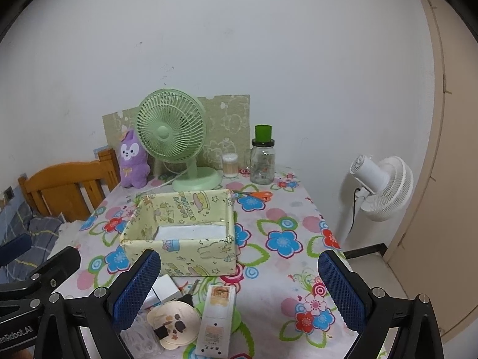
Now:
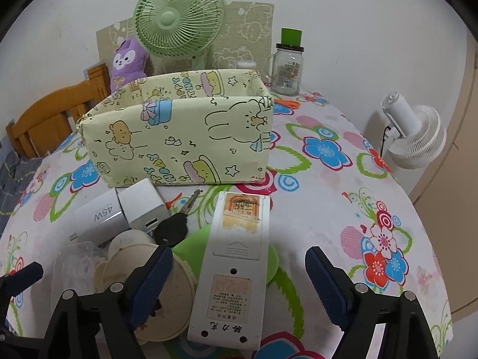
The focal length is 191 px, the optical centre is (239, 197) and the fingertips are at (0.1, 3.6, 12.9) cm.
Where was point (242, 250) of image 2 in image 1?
[219, 314]
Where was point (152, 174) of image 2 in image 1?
[170, 271]
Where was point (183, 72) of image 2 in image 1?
[180, 186]
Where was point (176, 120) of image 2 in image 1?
[182, 250]
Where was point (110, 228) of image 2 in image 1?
[149, 302]
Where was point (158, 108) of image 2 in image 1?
[172, 244]
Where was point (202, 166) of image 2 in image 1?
[198, 269]
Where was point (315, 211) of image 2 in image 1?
[267, 290]
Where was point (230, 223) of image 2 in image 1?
[214, 302]
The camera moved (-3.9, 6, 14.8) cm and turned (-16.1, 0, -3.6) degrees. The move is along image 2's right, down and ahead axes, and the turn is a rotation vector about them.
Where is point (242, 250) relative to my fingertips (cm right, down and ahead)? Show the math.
Match in image 1: (219, 314)
Lens distortion: too large to triangulate
Depth by eye ≈ 12.7 cm
Right of the camera = (x - centre x) · depth / focal length = (242 - 239) · 12.7 / 191 = 0.2 cm
Down from the camera = (y - centre y) · depth / focal length = (250 - 197) · 12.7 / 191 = 3.5 cm
From the fingertips = (right, down, depth) - fingertips = (0.2, 3.5, 12.7) - (0.1, 3.6, 12.9) = (0.1, -0.1, -0.2) cm
Between the fingers? yes
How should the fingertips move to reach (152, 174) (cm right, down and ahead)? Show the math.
Match in image 1: (170, 271)
Lens distortion: too large to triangulate
Depth by eye ≈ 18.7 cm
Right of the camera ≈ -9.2 cm
Down from the camera ≈ -2.4 cm
From the fingertips = (right, down, depth) - fingertips = (-9.2, -2.4, 18.7) - (0.1, 3.6, 12.9) = (-9.3, -6.0, 5.8) cm
Between the fingers? no
